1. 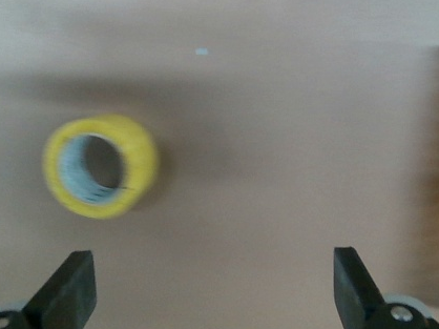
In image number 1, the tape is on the left.
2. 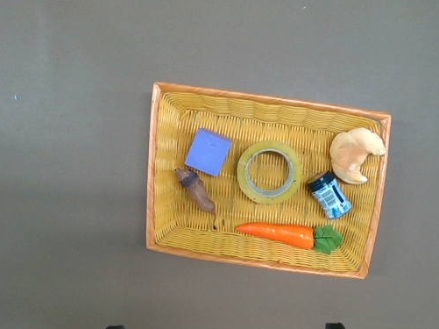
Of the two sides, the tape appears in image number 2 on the right.
